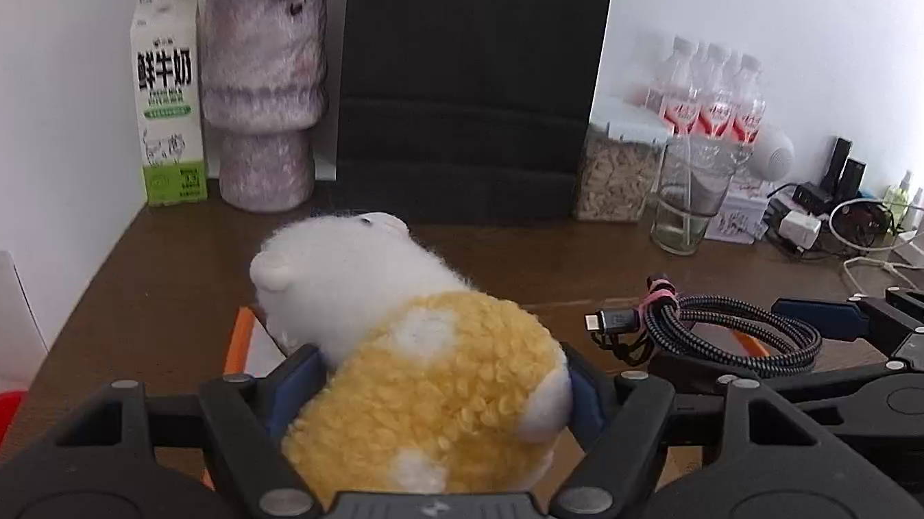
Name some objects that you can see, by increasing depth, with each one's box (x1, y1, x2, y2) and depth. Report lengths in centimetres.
1. clear food container: [575, 99, 673, 223], 52.8 cm
2. clear plastic bottle: [653, 37, 699, 134], 57.2 cm
3. clear plastic bottle: [692, 44, 734, 138], 58.2 cm
4. clear plastic bottle: [729, 54, 766, 148], 58.3 cm

